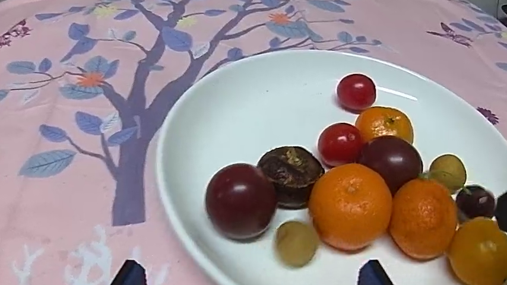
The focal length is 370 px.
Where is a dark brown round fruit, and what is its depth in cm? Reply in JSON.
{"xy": [241, 195], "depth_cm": 18.1}
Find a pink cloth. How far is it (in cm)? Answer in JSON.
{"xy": [0, 198], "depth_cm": 21.4}
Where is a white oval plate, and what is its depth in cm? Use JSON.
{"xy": [260, 104], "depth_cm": 28.3}
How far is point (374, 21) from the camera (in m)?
0.443
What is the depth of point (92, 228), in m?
0.209
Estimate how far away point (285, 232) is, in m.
0.182
